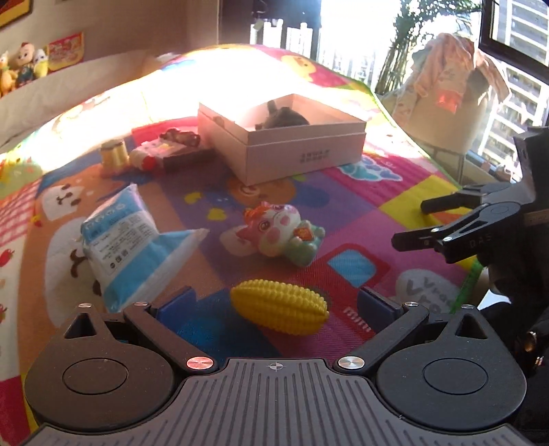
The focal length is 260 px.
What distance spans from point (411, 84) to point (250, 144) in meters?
1.075

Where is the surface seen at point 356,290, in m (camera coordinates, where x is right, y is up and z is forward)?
(0.066, -0.051, 0.198)

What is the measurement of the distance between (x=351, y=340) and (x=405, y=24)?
232.9cm

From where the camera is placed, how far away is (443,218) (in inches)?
11.22

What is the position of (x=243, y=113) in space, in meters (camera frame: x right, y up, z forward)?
(-0.057, 0.206, 0.432)

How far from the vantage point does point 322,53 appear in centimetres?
262.6

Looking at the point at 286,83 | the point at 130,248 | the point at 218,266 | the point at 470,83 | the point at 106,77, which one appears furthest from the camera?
the point at 106,77

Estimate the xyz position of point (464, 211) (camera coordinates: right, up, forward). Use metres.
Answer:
(0.276, 0.022, 0.300)

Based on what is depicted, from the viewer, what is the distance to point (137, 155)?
0.316 meters

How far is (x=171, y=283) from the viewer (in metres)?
0.190

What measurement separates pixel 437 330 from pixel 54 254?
1.031ft

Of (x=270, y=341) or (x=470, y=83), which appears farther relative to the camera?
(x=470, y=83)

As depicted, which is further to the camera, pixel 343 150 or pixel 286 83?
pixel 286 83

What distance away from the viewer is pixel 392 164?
40.0 centimetres

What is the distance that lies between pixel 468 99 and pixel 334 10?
2.403 metres

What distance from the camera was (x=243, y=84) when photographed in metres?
0.527

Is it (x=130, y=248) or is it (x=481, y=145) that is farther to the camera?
(x=481, y=145)

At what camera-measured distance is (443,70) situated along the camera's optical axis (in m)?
0.713

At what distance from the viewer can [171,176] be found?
31.5 centimetres

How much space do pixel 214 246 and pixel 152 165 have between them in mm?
179

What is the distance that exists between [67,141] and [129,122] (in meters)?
0.136

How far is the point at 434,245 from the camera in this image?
187mm

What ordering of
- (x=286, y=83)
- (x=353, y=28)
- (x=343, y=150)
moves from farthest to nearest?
(x=353, y=28) → (x=286, y=83) → (x=343, y=150)
